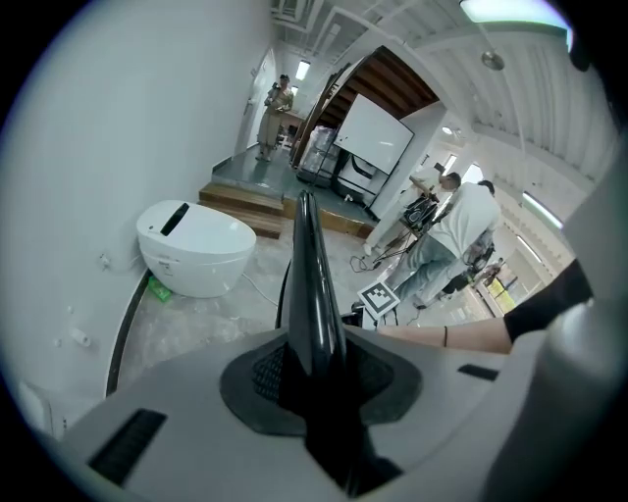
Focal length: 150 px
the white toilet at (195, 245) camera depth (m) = 0.6
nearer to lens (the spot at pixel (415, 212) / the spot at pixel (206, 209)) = spot at pixel (206, 209)
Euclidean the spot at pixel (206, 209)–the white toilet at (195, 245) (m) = 0.3
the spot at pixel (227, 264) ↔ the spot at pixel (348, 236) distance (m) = 2.0
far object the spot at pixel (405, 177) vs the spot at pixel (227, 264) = spot at pixel (405, 177)
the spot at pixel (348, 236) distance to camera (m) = 2.4
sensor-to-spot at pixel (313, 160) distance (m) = 2.5
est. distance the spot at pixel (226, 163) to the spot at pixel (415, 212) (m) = 2.8
